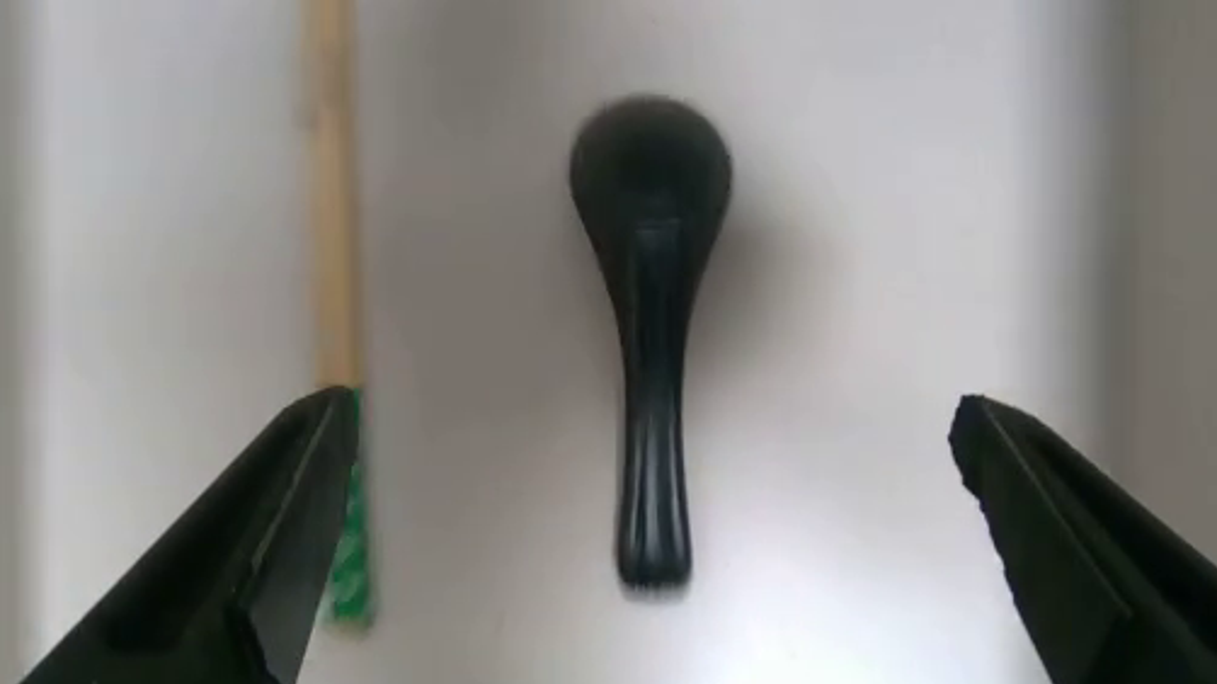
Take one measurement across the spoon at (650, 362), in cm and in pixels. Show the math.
True span: about 15.7 cm
Opposite edges: (650, 98), (650, 590)
Apparent span = 590 - 98 = 492 px
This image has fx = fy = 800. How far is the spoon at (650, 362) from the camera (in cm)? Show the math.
Distance from the camera = focal length * true span / apparent span = 800 * 15.7 / 492 = 25.5 cm
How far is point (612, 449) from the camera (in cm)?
26.3
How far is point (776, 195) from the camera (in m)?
0.26
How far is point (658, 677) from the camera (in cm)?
26.4
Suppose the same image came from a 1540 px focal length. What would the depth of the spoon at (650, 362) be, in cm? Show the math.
Distance from the camera = focal length * true span / apparent span = 1540 * 15.7 / 492 = 49.1 cm
